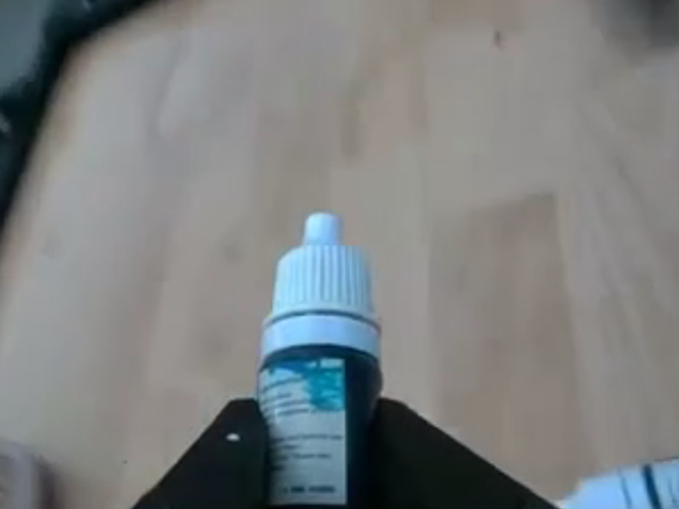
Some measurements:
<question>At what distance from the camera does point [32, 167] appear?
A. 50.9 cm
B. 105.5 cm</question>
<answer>A</answer>
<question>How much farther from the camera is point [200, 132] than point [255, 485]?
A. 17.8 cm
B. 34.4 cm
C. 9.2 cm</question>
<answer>B</answer>
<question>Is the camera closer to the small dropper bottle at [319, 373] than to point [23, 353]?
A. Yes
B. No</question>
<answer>A</answer>
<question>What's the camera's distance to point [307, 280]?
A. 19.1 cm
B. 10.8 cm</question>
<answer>B</answer>
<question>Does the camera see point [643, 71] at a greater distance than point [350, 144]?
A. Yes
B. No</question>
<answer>B</answer>
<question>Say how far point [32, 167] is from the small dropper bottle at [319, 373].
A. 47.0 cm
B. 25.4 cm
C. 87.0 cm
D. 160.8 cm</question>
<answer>A</answer>
